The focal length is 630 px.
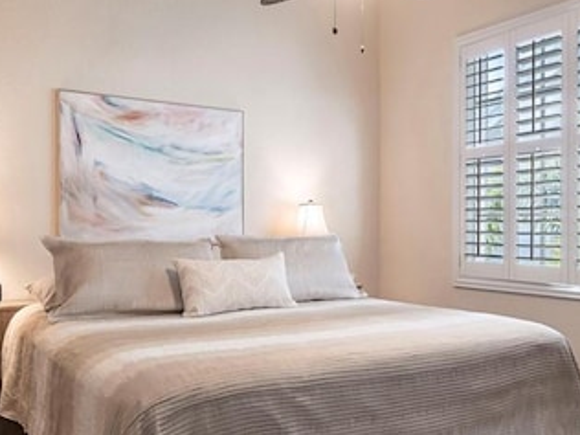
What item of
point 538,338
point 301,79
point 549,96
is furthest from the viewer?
point 301,79

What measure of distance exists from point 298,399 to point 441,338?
73 cm

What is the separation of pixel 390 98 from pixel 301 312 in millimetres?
2509

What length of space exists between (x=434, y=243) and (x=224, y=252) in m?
1.69

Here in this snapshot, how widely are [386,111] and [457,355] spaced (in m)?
3.11

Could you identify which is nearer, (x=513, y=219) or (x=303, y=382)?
(x=303, y=382)

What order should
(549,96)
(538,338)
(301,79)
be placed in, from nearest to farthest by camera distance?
(538,338), (549,96), (301,79)

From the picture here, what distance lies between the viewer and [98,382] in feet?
6.51

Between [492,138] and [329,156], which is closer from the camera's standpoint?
[492,138]

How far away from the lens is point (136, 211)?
392 cm

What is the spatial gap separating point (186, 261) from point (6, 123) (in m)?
1.34

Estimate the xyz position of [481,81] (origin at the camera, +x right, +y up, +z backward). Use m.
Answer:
(1.27, 0.89, -4.19)

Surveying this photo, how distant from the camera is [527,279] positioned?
12.6 feet

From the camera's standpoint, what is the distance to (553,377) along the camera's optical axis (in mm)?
2486

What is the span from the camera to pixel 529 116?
12.6 feet

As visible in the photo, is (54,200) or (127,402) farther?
(54,200)

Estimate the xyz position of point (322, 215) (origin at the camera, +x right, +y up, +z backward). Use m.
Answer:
(0.23, 0.01, -4.51)

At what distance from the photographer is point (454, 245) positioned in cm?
438

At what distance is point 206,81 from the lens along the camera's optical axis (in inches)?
168

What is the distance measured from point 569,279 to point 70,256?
107 inches

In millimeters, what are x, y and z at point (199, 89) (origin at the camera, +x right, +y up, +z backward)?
(-591, 839, -4223)

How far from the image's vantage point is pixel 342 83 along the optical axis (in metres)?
4.91

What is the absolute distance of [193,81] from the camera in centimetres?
421
